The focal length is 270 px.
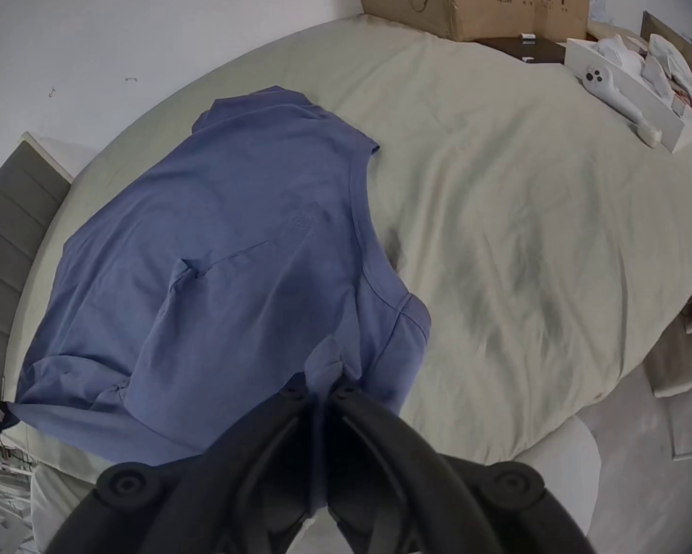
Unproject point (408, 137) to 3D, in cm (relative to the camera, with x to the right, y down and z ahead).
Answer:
(7.1, -14.9, 26.3)

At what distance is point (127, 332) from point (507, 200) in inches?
15.65

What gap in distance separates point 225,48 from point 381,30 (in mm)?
597

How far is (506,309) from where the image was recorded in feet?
0.545

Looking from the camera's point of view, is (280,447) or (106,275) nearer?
(280,447)

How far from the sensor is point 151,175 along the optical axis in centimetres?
34.5

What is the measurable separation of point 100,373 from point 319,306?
24.9 centimetres

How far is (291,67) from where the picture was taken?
0.463 meters

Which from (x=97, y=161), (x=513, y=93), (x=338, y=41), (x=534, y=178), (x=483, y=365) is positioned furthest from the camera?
(x=97, y=161)

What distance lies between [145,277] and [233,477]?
293 mm

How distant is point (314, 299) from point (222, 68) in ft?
3.150

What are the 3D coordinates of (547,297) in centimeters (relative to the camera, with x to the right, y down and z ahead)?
(14.6, 1.6, 16.1)

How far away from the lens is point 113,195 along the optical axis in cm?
41.7

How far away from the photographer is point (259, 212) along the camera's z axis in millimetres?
255

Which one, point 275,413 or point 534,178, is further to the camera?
point 534,178

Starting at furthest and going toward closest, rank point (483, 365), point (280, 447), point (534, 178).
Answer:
1. point (534, 178)
2. point (483, 365)
3. point (280, 447)

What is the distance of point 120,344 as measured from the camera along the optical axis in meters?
0.220

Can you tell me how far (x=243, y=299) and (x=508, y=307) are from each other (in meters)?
0.199

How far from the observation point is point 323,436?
0.084 m

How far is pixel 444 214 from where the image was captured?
210 millimetres

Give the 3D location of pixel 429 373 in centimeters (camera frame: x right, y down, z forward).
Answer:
(5.4, 6.1, 16.0)

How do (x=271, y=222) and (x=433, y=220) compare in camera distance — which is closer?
(x=433, y=220)

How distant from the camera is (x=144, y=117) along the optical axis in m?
0.685
